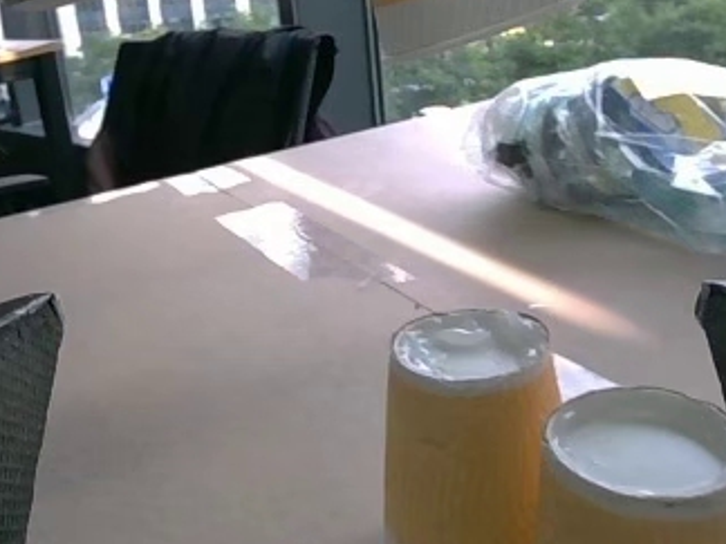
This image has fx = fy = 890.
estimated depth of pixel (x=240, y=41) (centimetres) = 118.2
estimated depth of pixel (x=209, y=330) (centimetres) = 50.7
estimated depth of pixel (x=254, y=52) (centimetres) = 116.4
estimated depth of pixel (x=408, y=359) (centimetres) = 29.5
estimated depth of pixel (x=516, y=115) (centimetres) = 62.3
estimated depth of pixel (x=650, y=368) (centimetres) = 43.3
